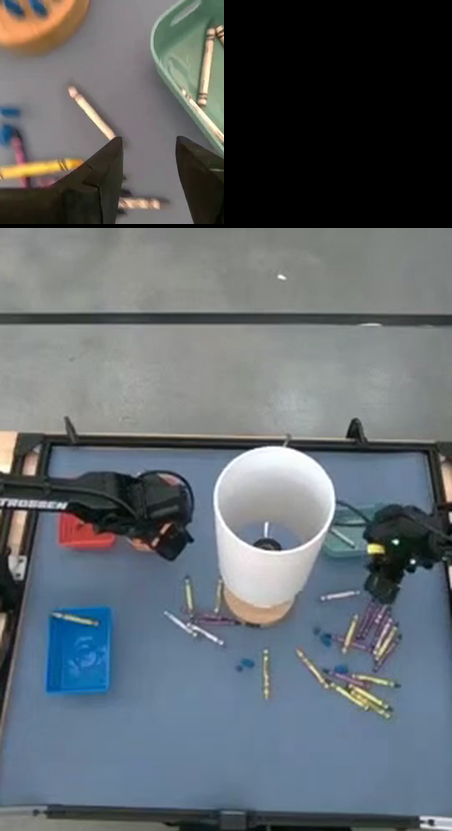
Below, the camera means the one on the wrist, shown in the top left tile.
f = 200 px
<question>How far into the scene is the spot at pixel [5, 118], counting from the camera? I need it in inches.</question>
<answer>9.1</answer>
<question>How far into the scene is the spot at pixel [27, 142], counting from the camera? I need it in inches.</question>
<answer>9.0</answer>
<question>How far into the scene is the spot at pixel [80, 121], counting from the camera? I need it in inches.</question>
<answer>8.7</answer>
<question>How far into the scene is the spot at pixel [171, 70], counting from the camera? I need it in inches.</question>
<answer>8.2</answer>
